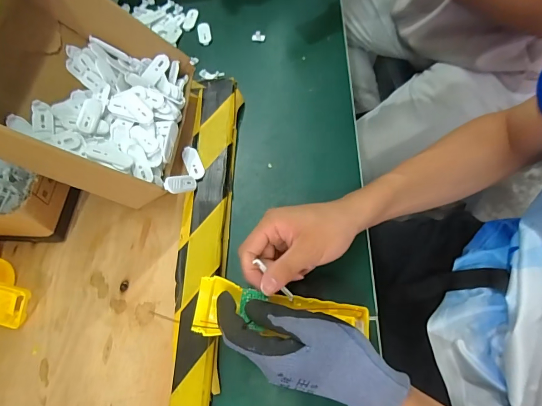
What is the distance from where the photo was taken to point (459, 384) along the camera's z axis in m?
0.406

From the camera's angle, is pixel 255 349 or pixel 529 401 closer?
pixel 255 349

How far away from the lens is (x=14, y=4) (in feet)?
1.266

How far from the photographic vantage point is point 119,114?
413 mm

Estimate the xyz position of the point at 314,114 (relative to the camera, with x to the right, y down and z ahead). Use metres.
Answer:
(0.059, -0.121, 0.496)

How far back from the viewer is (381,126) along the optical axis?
69.2cm

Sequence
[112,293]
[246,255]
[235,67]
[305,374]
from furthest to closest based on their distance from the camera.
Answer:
[235,67], [112,293], [246,255], [305,374]

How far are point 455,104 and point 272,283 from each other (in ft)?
1.813

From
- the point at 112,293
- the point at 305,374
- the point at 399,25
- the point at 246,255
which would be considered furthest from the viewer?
the point at 399,25

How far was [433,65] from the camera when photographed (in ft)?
2.355

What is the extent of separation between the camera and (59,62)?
0.410 m

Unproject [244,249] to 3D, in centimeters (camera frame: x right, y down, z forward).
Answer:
(-2.5, 4.5, 32.9)

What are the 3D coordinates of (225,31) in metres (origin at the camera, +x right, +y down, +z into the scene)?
(-0.075, -0.276, 0.584)

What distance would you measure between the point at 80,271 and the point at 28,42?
255mm

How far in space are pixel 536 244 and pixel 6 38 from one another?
0.598 metres

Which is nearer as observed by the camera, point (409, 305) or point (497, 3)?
point (409, 305)

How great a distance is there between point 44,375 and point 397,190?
0.399 m

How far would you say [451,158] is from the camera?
0.398 metres

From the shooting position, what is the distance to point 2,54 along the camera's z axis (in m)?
0.365

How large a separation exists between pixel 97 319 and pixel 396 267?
1.334ft

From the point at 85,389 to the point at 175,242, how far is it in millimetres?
168

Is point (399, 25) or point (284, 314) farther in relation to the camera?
point (399, 25)

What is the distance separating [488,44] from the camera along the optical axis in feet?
2.071
